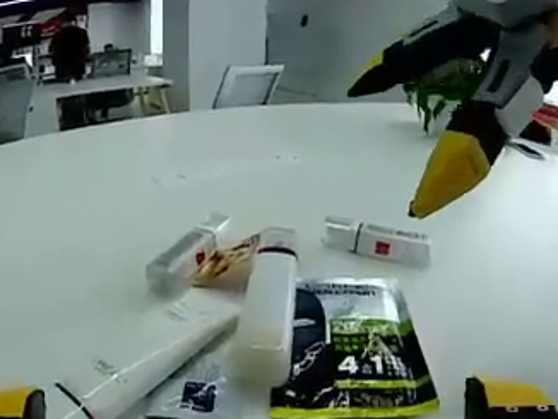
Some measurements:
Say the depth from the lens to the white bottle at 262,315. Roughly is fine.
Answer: Roughly 0.24 meters.
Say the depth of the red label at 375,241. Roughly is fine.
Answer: Roughly 0.38 meters.
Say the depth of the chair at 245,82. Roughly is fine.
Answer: Roughly 1.33 meters.
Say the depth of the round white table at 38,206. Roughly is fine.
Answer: Roughly 0.47 meters.
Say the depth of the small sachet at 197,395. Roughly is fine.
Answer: Roughly 0.22 meters.
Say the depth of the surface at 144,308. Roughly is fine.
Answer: Roughly 0.29 meters.
